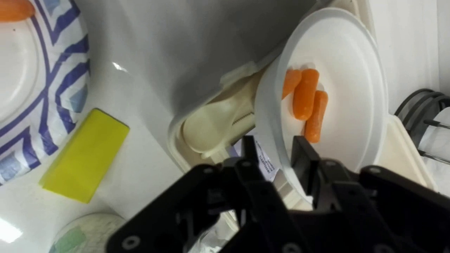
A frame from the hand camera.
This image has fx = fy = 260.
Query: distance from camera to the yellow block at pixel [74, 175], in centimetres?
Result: 17.0 centimetres
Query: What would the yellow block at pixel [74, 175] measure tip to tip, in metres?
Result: 0.059 metres
